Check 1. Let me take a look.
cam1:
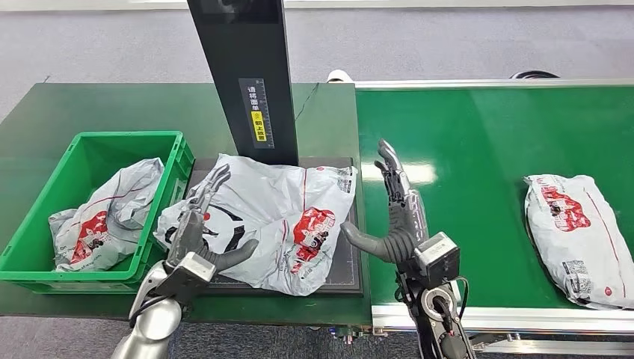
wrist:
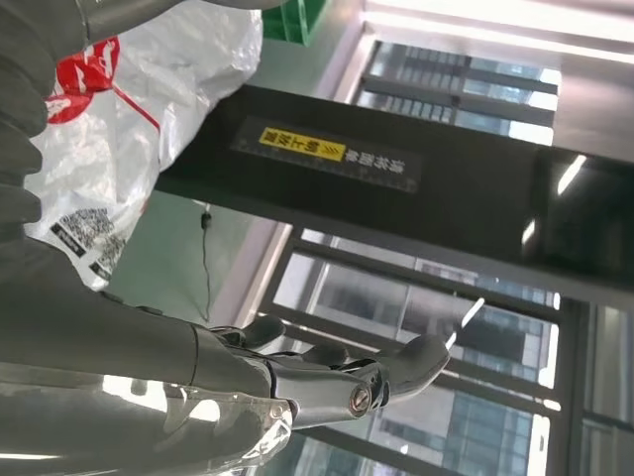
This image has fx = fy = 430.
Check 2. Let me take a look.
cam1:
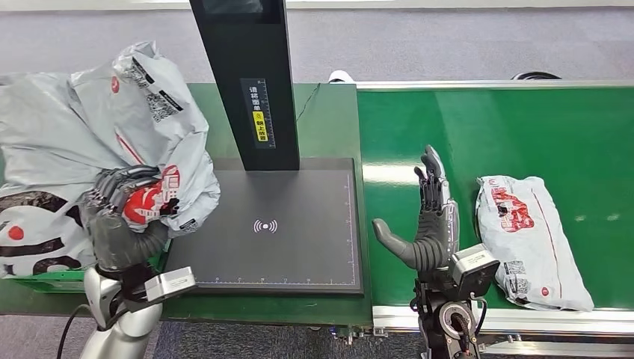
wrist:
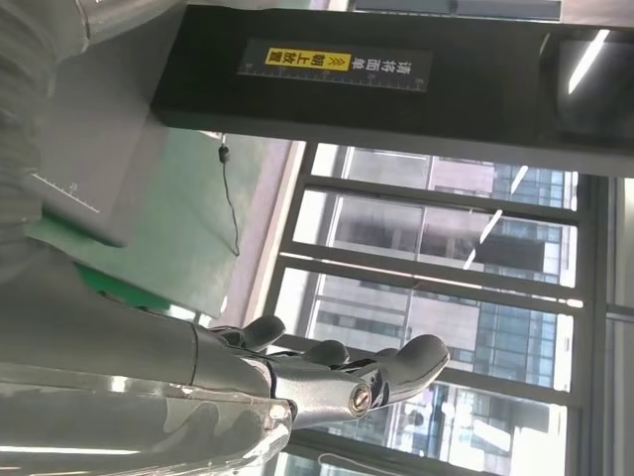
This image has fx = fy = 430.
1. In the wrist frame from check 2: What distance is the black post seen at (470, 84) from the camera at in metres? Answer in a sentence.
The black post seen at (470, 84) sits about 0.403 meters away.
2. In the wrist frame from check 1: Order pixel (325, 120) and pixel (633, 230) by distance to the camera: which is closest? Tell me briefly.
Pixel (633, 230).
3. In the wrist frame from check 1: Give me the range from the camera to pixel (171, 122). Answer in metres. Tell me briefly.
0.346 meters, roughly.
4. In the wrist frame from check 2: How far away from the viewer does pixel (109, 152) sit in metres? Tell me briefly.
Somewhere near 0.416 meters.
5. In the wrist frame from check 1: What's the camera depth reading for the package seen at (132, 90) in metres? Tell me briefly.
0.307 meters.
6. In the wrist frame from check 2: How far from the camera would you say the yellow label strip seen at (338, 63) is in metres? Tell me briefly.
Around 0.436 meters.
